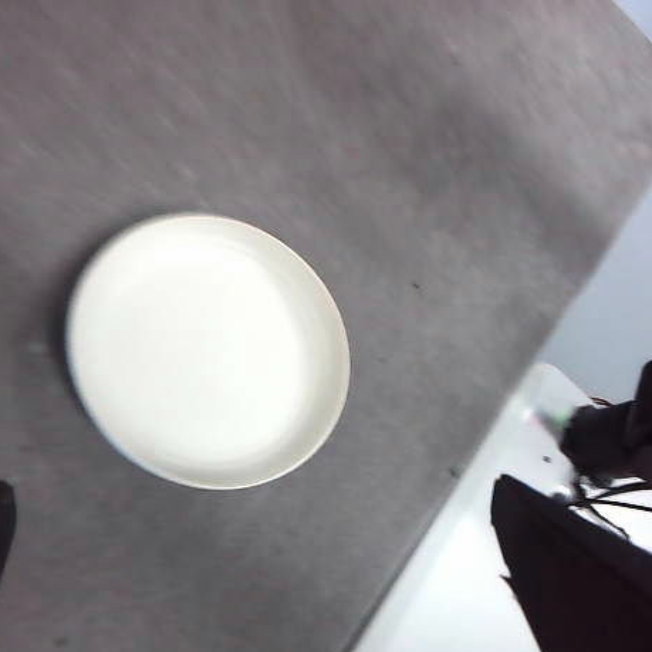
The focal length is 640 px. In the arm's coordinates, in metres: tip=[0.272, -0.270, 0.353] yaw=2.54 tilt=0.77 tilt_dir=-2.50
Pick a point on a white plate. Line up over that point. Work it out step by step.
White plate: at (206, 334)
Spot straight below the gripper: (108, 561)
Offset right in the picture ≈ 0.059 m
Offset up in the picture ≈ 0.160 m
Picture right, in the arm's axes = (cos(yaw), sin(yaw)) = (cos(2.54), sin(2.54)) = (-0.824, 0.566)
Picture up, in the arm's axes = (-sin(yaw), cos(yaw)) = (-0.566, -0.824)
Move = offset right × picture right + offset up × picture up = 0.059 × (-0.824, 0.566) + 0.160 × (-0.566, -0.824) = (-0.139, -0.098) m
New position = tip + move = (0.272, -0.270) + (-0.139, -0.098) = (0.133, -0.368) m
Distance to move = √((-0.139)² + (-0.098)²) = 0.170 m
Lined up to begin with (within 0.02 m)? 0.170 ≥ 0.02, so no
